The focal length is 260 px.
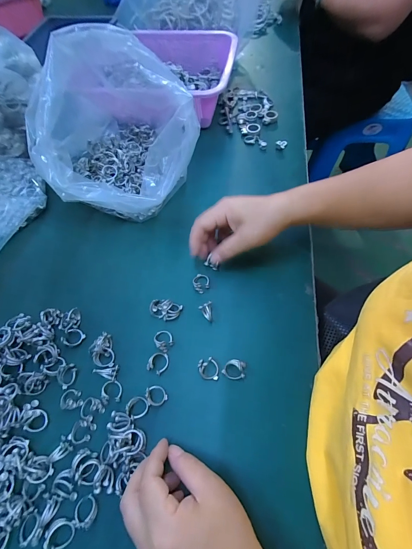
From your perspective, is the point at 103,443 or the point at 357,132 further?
the point at 357,132

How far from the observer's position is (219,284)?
0.347m

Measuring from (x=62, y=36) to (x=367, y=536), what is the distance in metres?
0.475

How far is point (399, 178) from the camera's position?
0.285m

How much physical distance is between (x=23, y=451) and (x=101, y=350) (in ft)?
0.368

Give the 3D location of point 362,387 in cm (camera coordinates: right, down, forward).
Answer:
(11.1, 8.0, 18.8)

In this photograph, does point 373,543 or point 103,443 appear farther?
point 103,443

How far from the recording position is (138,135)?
0.437m

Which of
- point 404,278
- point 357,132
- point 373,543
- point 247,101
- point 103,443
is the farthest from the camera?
point 357,132

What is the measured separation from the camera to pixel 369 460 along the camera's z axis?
0.518ft

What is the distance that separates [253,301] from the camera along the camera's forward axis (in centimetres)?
33.8

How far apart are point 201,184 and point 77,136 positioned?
209mm

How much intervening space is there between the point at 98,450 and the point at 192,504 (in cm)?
11.5

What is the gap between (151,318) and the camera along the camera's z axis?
0.328 meters

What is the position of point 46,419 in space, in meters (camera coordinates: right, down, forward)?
(-0.167, 0.152, 0.277)

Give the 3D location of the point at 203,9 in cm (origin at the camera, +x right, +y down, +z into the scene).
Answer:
(-0.6, -56.6, 56.5)

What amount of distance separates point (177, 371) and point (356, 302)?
24.0 cm

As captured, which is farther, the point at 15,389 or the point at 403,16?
the point at 403,16

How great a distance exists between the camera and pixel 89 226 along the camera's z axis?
1.365ft

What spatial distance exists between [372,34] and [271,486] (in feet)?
2.853

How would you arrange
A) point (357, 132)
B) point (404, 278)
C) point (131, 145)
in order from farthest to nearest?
point (357, 132) > point (131, 145) > point (404, 278)

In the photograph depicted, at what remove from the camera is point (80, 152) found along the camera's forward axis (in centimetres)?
43.3

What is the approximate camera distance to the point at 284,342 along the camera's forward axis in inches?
12.24
